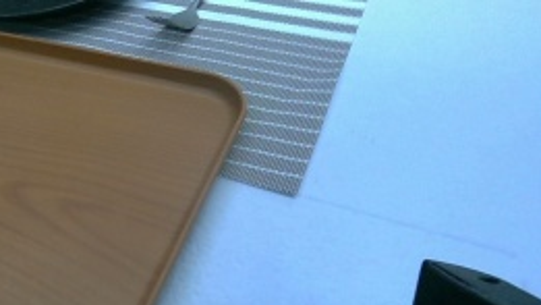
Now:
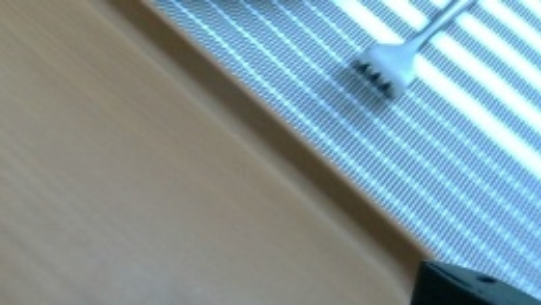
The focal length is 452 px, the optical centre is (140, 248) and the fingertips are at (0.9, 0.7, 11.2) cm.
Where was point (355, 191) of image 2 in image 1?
[179, 68]
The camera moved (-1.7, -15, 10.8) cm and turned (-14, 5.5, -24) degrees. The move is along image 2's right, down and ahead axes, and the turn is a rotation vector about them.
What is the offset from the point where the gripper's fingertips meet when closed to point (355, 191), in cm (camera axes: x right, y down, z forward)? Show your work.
Same point in image 1: (179, 68)
Lens distortion: small
Corrected for the turn = (179, 68) rotated by (14, -5.5, 24) degrees = (242, -42)
Parallax in y = -42 - 191 = -233 px
Pixels from centre = -42 - 248 = -290 px
Depth = (focal length * move down - pixels from centre * move ahead) / parallax = (452 * (-15) - (-290) * 10.8) / (-233) = (-6780 - (-3132)) / (-233) = -3648 / (-233) = 15.7 cm
Right of the camera = (x - centre x) * depth / focal length = (355 - 140) * 15.7 / 452 = 7.5 cm
Down from the camera = (y - centre y) * depth / focal length = (191 - 248) * 15.7 / 452 = -2.0 cm
From the fingertips = (right, down, depth) - fingertips = (7.5, -2.0, 15.7) - (0.9, 0.7, 11.2) = (6.6, -2.7, 4.5) cm
If I closed now, would that point be between the fingertips? no
